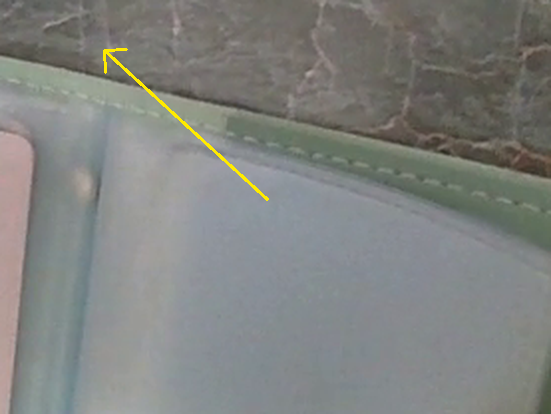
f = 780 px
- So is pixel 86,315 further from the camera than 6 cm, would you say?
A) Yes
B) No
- A)
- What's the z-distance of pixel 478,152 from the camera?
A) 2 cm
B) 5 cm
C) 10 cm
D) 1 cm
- C)
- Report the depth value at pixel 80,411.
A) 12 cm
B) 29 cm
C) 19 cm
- A)
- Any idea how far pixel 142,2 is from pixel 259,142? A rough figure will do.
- 3 cm
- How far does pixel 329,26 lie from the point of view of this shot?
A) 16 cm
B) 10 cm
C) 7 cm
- B)
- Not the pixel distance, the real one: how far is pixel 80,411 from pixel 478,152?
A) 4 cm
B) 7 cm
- B)
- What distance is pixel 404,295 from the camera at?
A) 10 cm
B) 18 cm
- A)
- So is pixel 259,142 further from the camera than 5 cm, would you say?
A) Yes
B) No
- A)
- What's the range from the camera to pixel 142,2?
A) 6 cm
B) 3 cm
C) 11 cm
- C)
